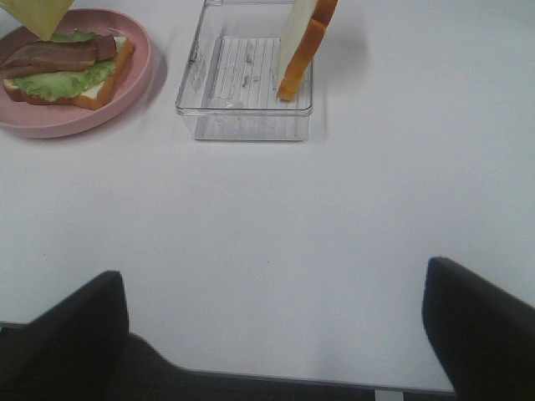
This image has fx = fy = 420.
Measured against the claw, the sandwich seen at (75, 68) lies left.
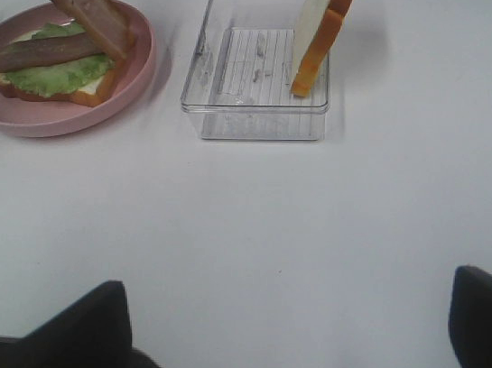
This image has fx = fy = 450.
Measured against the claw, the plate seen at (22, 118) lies left.
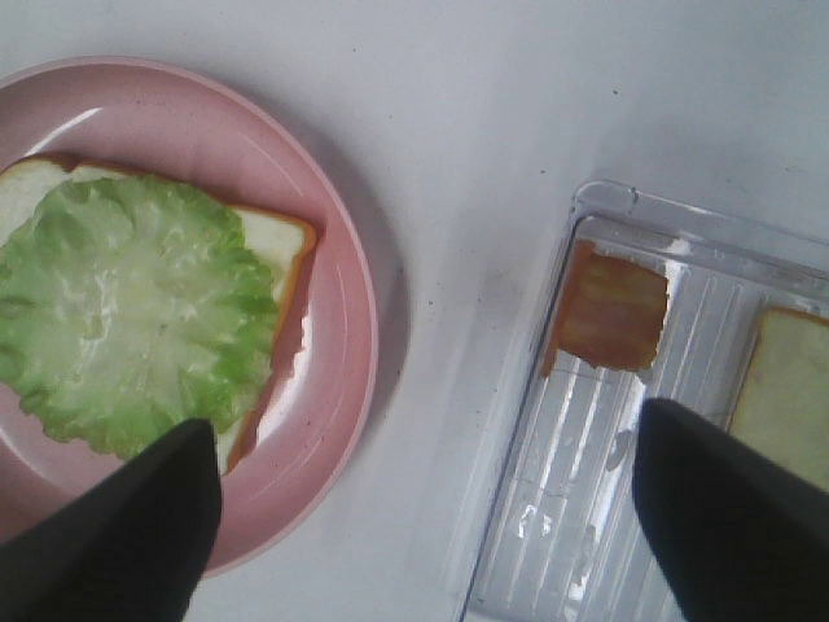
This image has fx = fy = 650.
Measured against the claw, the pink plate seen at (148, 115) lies left.
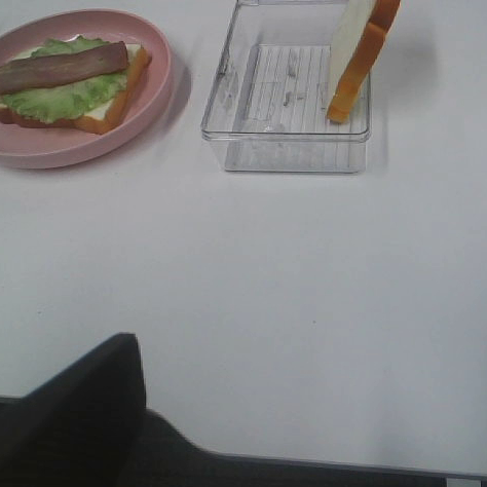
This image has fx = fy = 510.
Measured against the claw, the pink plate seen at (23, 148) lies left.
